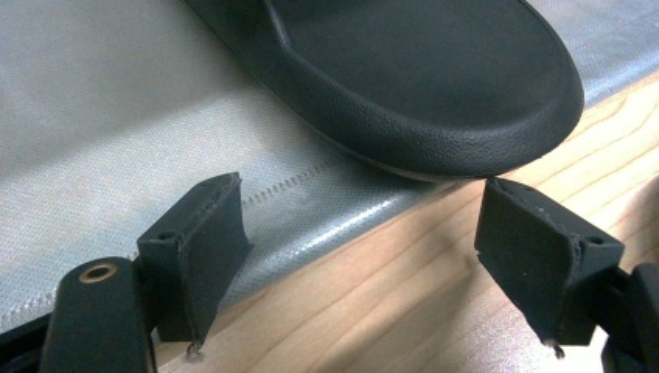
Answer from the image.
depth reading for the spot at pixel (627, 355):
5.5 centimetres.
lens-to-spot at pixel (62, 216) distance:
11.1 centimetres.
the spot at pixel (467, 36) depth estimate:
10.7 centimetres.
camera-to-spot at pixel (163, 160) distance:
12.2 centimetres.
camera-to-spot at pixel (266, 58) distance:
10.5 centimetres.
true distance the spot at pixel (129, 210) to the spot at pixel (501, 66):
12.7 centimetres.
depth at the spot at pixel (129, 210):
11.2 centimetres.
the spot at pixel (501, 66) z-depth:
10.0 centimetres.
